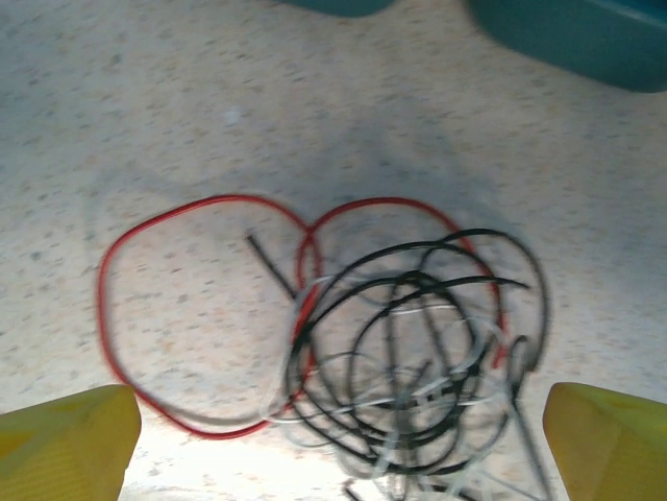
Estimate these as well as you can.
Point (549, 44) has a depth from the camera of 197 millimetres.
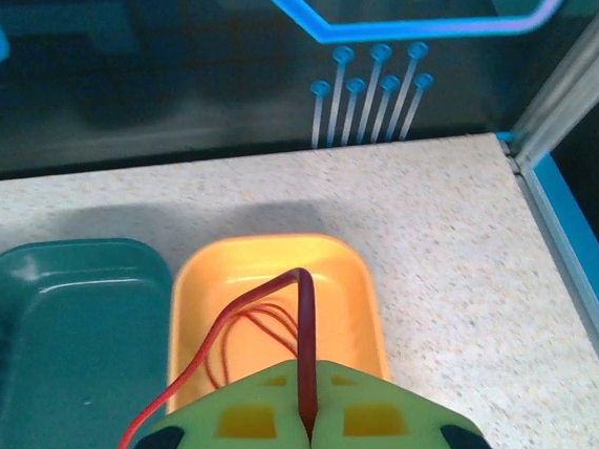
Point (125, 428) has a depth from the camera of 338 millimetres.
